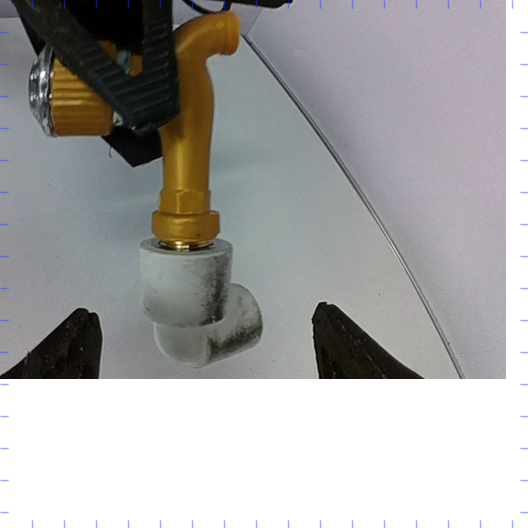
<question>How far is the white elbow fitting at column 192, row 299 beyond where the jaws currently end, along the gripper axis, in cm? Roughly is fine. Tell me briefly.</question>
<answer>Roughly 2cm ahead of the tips.</answer>
